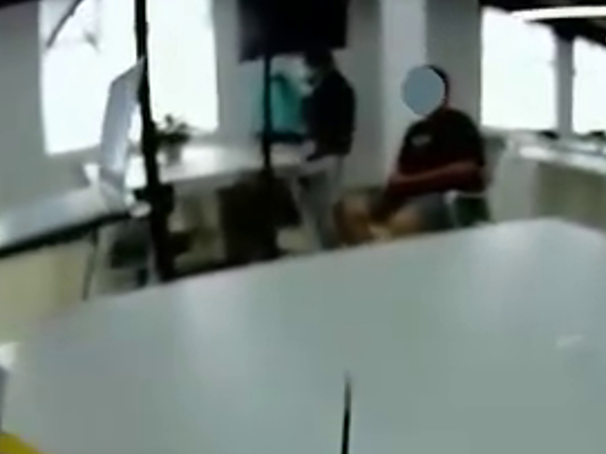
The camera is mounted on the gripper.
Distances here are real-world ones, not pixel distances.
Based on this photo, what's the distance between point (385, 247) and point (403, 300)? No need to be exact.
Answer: My estimate is 25 cm.
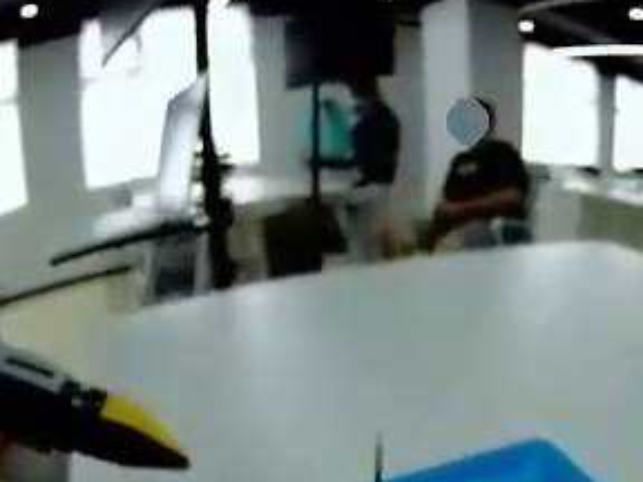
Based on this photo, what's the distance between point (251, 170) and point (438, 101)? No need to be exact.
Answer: My estimate is 172 cm.
